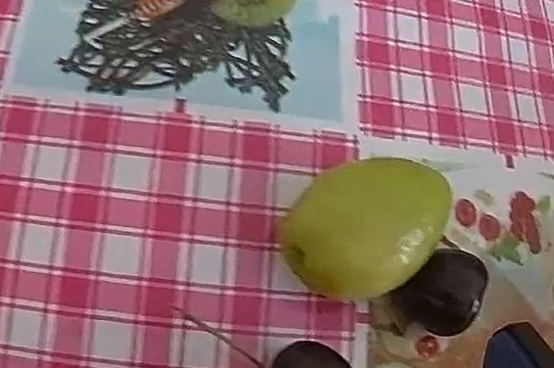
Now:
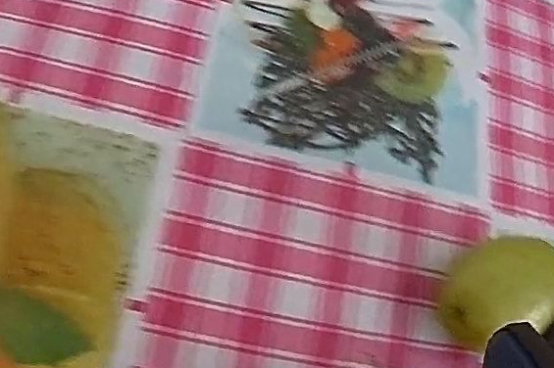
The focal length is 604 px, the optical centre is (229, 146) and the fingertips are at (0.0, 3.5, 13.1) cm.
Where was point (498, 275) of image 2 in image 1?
[343, 206]
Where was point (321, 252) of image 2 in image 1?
[149, 199]
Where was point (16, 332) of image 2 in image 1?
out of view
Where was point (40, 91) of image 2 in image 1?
out of view
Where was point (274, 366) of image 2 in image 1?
[101, 329]
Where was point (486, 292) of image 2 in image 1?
[328, 226]
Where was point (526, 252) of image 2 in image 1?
[382, 176]
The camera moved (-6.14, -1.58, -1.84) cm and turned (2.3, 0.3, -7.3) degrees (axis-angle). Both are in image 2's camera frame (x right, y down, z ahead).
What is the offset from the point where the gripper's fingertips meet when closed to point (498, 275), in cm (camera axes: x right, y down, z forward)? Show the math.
Match in image 1: (343, 206)
Lens distortion: too large to triangulate
Depth ≈ 18.2 cm
Right of the camera ≈ 8.9 cm
Down from the camera ≈ 4.2 cm
Offset = (right, down, depth) - fingertips = (8.9, 4.2, 18.2) - (0.0, 3.5, 13.1) = (8.9, 0.7, 5.1) cm
If I closed now, would that point be between the fingertips? no
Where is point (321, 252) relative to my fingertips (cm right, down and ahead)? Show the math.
Match in image 1: (149, 199)
Lens distortion: small
Without the rotation = (149, 199) rotated by (-2.3, -0.3, 7.3) degrees = (138, 213)
Parallax in x = 138 - 321 = -183 px
Pixels from centre = 138 - 229 = -91 px
Depth = (focal length · move right - pixels from centre · move ahead) / parallax = (604 · (-6.14) - (-91) · (-1.84)) / (-183) = (-3708.56 - 167.44) / (-183) = -3876 / (-183) = 21.2 cm
Right of the camera = (x - centre x) · depth / focal length = (321 - 229) · 21.2 / 604 = 3.2 cm
Down from the camera = (y - centre y) · depth / focal length = (252 - 146) · 21.2 / 604 = 3.7 cm
Offset = (right, down, depth) - fingertips = (3.2, 3.7, 21.2) - (0.0, 3.5, 13.1) = (3.2, 0.2, 8.1) cm
If I closed now, would that point be between the fingertips? no
